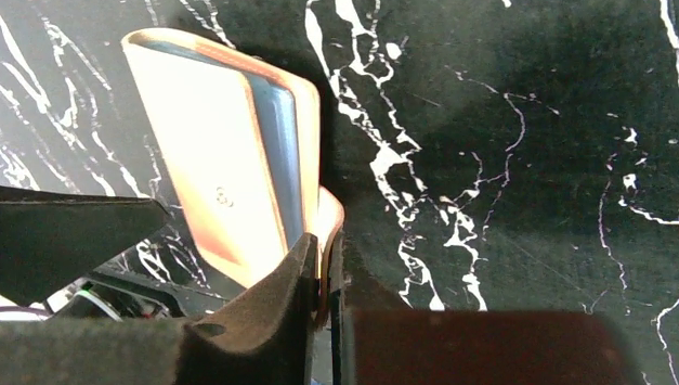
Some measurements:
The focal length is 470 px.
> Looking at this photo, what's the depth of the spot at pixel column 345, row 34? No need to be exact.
14 centimetres
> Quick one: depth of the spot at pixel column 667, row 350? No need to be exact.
15 centimetres
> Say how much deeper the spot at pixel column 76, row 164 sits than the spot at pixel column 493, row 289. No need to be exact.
12 centimetres
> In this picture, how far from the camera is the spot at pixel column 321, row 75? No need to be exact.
15 centimetres
